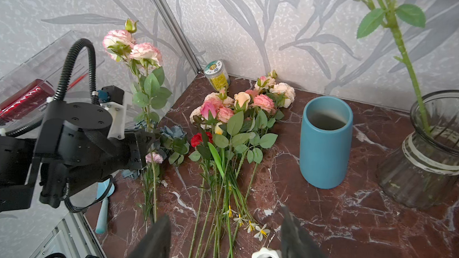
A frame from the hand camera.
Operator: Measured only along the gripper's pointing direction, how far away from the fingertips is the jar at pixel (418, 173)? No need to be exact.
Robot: Roughly 0.16 metres
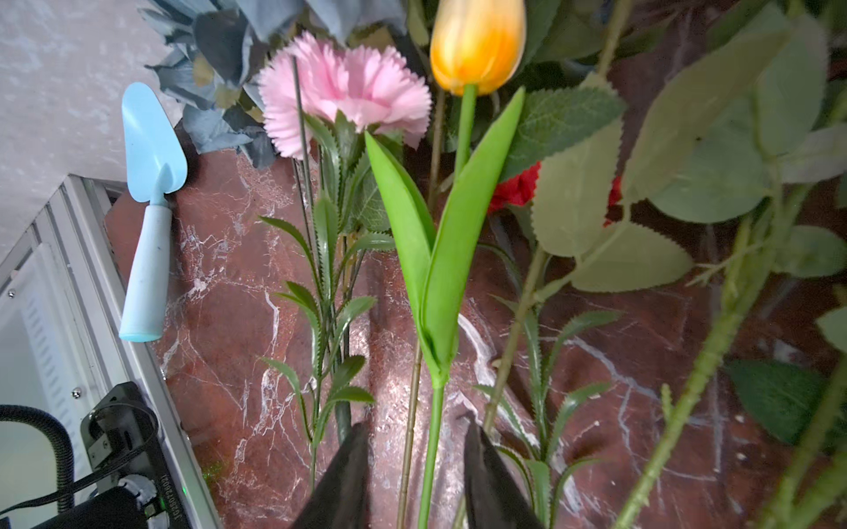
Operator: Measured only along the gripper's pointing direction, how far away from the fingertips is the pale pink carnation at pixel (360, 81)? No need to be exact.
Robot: Roughly 0.07 metres
